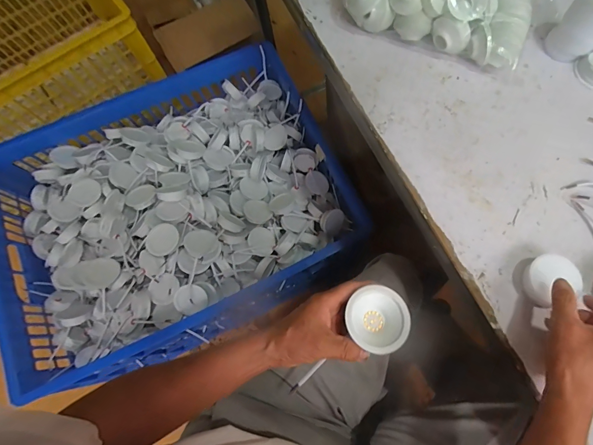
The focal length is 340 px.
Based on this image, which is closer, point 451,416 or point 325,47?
point 451,416

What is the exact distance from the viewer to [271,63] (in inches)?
39.28

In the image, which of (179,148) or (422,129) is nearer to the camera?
(422,129)

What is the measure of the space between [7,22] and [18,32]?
0.129 ft

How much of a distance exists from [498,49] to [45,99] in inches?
54.66

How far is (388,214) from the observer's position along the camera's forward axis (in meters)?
0.89

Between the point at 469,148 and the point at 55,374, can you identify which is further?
the point at 55,374

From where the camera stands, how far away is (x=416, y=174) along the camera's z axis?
1.524ft

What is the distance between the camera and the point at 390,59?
531 mm

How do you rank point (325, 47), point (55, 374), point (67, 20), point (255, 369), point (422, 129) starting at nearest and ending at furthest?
1. point (255, 369)
2. point (422, 129)
3. point (325, 47)
4. point (55, 374)
5. point (67, 20)

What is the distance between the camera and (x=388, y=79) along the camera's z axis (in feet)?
1.71

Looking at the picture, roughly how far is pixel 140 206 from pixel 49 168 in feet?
1.00

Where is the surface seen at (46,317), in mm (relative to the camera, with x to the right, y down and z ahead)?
(-596, 229, 900)

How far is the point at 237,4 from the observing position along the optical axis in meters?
1.35

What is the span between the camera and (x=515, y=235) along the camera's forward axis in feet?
1.38

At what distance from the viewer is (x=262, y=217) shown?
87.5 cm

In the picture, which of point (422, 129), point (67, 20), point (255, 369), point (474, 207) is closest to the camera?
point (255, 369)

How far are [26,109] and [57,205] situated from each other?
52.0cm

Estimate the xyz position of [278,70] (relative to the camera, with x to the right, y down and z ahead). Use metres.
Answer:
(-0.046, -0.442, 1.006)

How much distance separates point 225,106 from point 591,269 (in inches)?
36.85

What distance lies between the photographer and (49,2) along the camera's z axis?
4.498ft

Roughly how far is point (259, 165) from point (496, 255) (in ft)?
2.00

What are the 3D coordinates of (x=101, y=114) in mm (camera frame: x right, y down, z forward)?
(-521, -292, 994)
